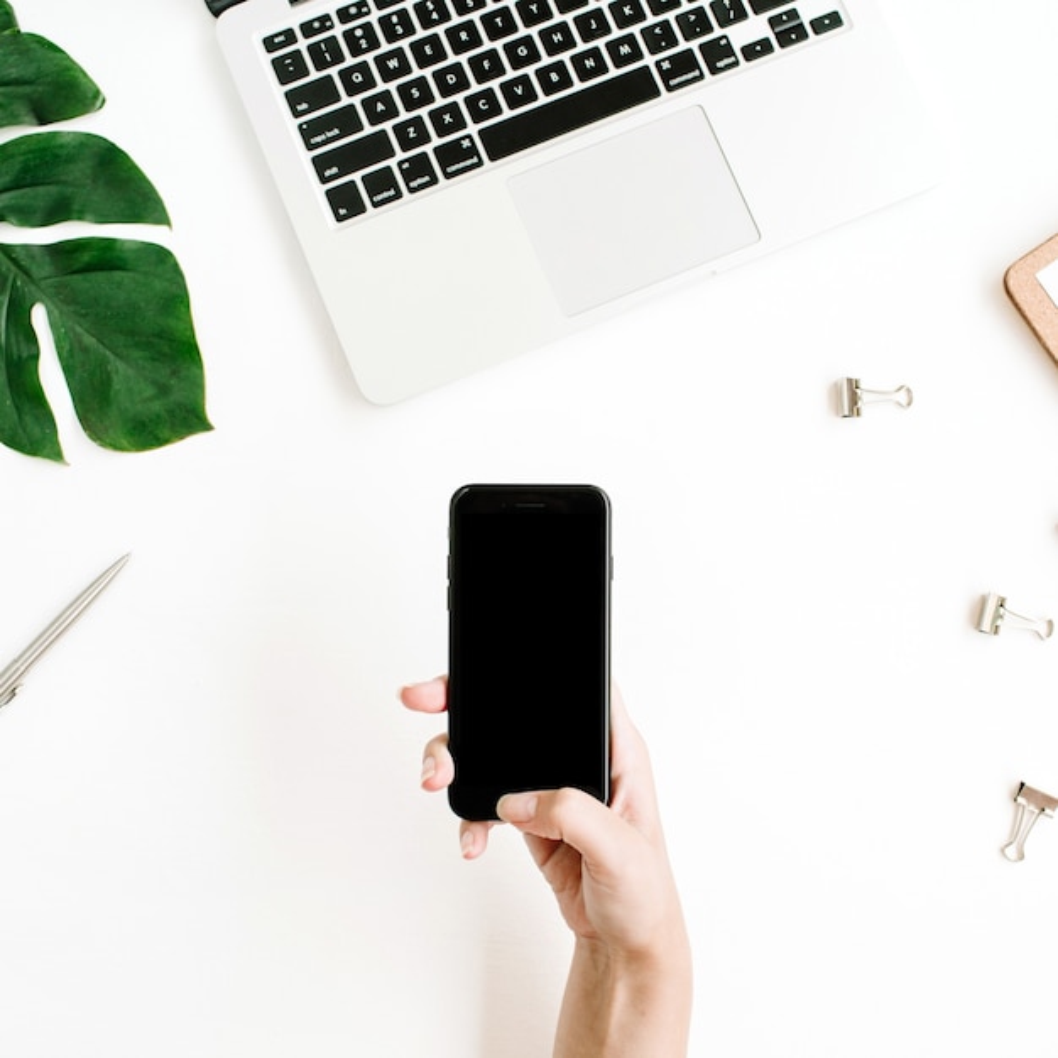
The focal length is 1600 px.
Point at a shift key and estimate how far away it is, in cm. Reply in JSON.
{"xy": [354, 156], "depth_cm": 74.6}
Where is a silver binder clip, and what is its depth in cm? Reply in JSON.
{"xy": [867, 396], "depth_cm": 76.9}
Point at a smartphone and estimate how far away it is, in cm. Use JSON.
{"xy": [526, 641], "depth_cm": 70.2}
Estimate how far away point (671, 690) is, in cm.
76.9
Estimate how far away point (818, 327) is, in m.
0.773
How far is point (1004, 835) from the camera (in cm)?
76.7
